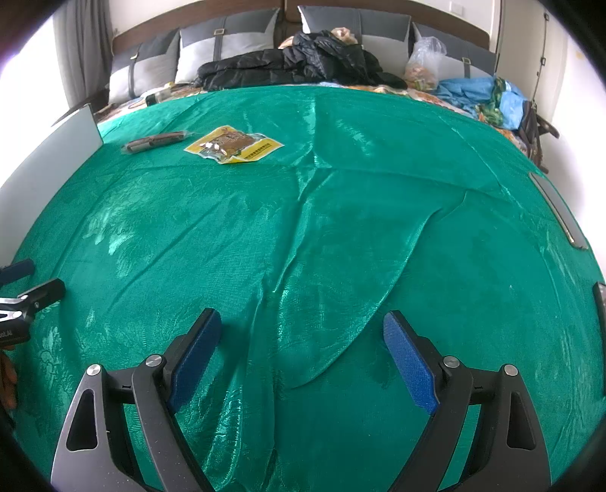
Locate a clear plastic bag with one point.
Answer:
(422, 64)

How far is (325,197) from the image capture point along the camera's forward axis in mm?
176

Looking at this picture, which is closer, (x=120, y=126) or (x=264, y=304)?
(x=264, y=304)

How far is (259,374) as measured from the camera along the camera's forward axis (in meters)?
0.101

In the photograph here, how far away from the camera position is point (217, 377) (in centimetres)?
9.9

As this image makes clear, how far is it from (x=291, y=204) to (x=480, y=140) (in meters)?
0.388

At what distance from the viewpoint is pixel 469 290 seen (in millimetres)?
125

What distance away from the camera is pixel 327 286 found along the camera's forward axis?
0.130 m

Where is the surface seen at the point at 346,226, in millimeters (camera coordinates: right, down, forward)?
(32, -17, 158)

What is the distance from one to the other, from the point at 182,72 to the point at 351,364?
4.711 ft

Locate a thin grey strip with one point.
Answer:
(557, 208)

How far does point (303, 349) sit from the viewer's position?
109 millimetres

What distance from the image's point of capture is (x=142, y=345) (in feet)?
0.345

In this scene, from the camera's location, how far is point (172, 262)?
14.0 cm

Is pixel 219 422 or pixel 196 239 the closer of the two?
pixel 219 422

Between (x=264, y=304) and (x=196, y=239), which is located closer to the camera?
(x=264, y=304)

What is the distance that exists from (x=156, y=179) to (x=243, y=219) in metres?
0.128

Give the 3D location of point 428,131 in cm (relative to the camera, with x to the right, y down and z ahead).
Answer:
(19.3, -18.1, 28.0)
